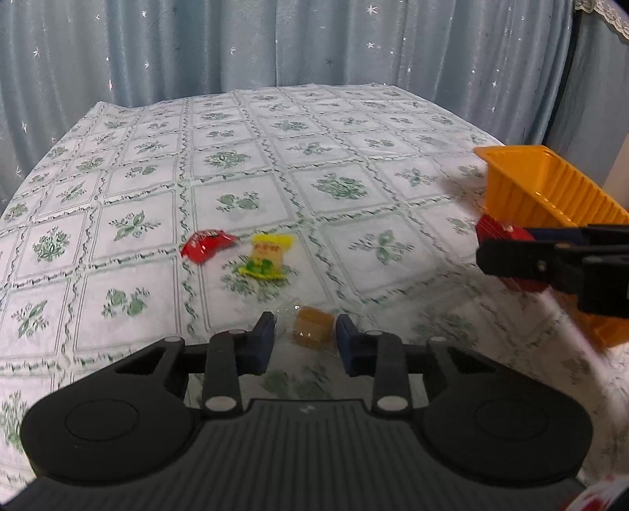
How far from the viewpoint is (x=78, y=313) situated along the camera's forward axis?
6.38 inches

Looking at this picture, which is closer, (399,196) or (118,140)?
(399,196)

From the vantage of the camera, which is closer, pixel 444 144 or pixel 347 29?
pixel 444 144

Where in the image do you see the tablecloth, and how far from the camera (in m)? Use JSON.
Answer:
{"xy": [354, 130], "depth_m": 0.397}

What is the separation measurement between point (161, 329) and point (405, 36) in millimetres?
914

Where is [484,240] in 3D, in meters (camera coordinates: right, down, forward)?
(0.090, -0.004, 0.129)

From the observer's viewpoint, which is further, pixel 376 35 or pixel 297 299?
pixel 376 35

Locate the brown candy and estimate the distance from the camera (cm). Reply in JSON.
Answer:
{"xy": [311, 327], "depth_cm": 15.1}

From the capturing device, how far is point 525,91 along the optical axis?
0.838 m

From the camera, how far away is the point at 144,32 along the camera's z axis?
1.418ft

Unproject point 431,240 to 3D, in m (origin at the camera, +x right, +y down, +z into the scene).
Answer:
(0.108, -0.007, 0.237)

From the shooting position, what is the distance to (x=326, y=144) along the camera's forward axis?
1.157ft

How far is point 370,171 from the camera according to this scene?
1.022 feet

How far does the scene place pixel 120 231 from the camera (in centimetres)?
22.4

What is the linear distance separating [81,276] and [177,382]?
18.2 cm

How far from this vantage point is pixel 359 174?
305 mm

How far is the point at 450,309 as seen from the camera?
0.187 meters

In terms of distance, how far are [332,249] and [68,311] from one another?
0.212 m

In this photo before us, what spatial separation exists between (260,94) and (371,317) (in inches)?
20.33
